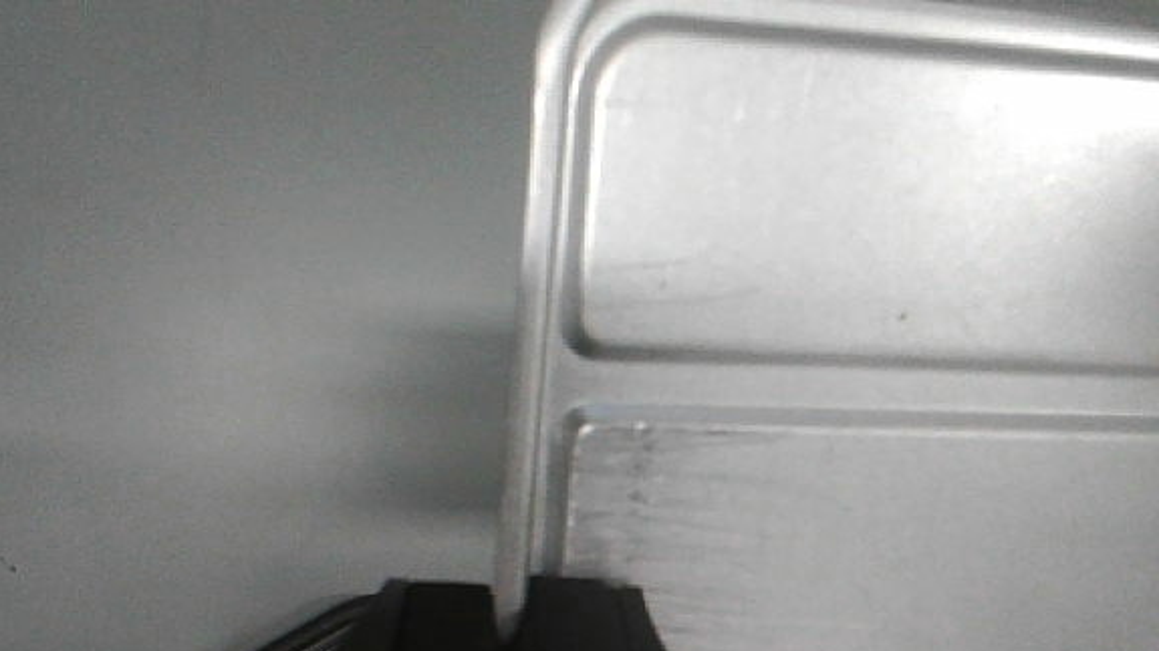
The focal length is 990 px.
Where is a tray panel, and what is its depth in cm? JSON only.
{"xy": [837, 303], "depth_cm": 13.8}
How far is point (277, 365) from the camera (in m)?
0.988
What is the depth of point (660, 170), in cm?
13.0
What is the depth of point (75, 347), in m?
0.966
